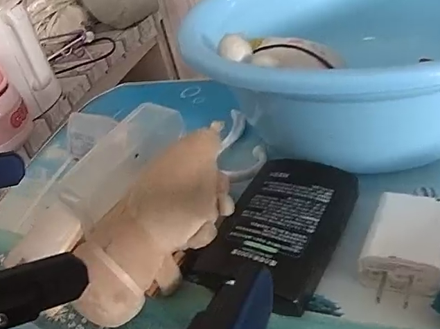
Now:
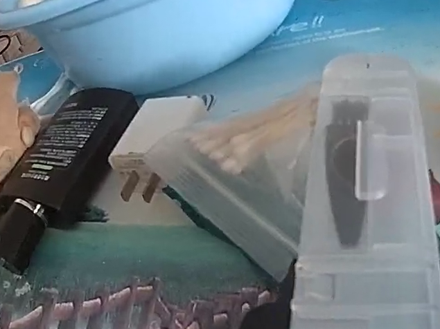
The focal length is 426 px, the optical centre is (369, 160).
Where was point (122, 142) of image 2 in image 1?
[376, 241]
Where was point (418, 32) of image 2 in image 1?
out of view
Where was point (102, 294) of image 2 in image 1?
out of view
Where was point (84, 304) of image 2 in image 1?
out of view
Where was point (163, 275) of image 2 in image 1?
out of view
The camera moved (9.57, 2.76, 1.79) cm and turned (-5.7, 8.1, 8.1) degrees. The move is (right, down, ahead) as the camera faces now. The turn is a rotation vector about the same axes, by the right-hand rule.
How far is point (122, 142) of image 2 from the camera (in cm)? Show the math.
In image 1: (376, 241)
Lens distortion: too large to triangulate
Depth ~ 17.6 cm
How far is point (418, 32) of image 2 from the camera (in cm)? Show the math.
In image 1: out of view, so can't triangulate
Depth ~ 27.6 cm
